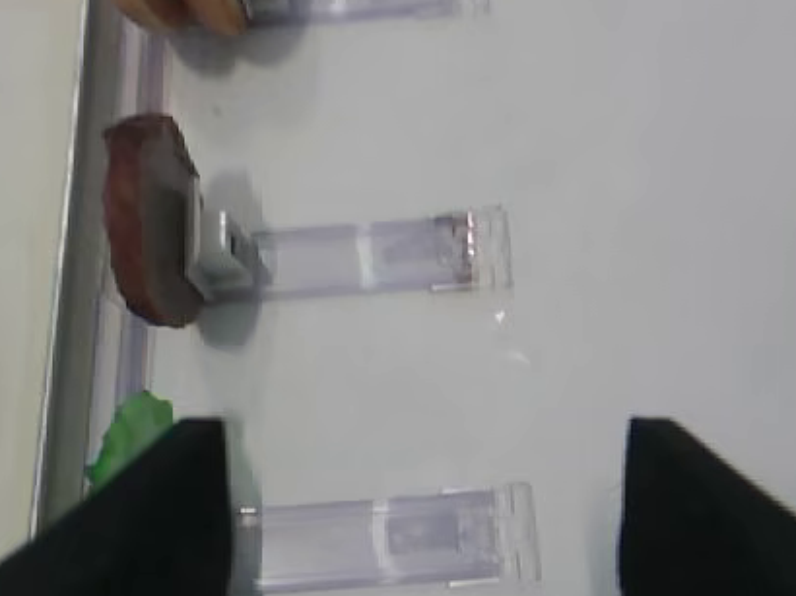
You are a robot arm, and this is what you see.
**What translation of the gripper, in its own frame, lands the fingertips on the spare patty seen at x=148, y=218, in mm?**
Left by 103 mm / down by 41 mm / forward by 238 mm

